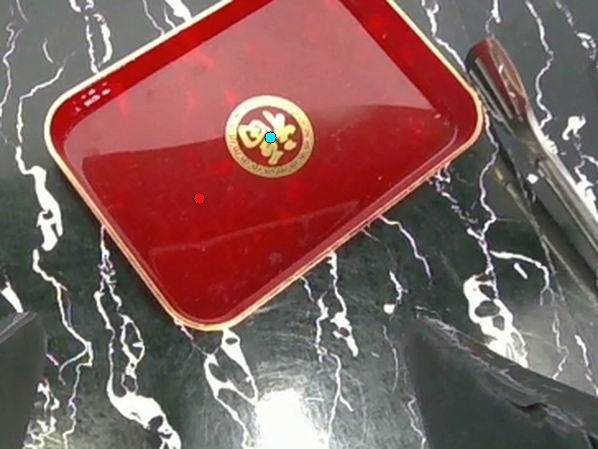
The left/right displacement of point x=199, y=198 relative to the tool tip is 2.0 centimetres left.
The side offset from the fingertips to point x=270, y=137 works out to 2.3 centimetres right.
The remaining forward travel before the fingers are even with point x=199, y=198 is 19.3 centimetres.
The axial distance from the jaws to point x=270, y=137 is 23.4 centimetres.
